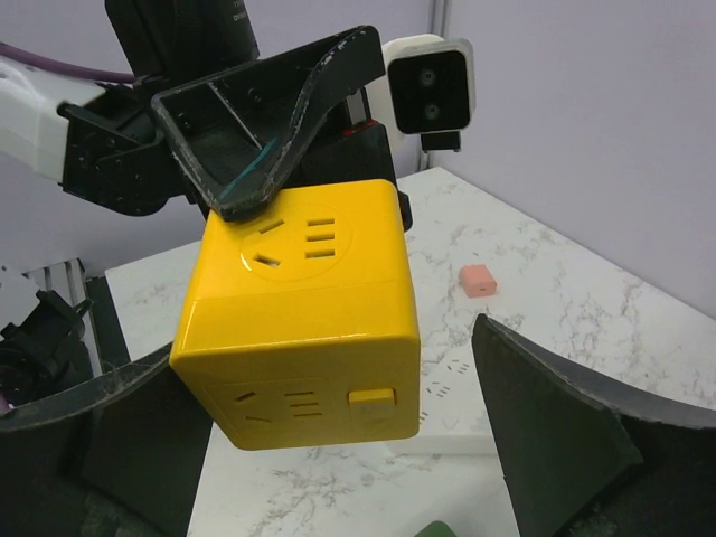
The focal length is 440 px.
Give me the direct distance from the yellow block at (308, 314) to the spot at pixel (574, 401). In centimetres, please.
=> 5.8 cm
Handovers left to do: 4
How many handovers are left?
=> 4 handovers
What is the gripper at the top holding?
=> It is holding a yellow cube with power sockets.
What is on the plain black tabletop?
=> The tabletop isn't plain black; it is white with a grey marble pattern.
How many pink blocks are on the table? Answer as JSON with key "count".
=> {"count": 1}
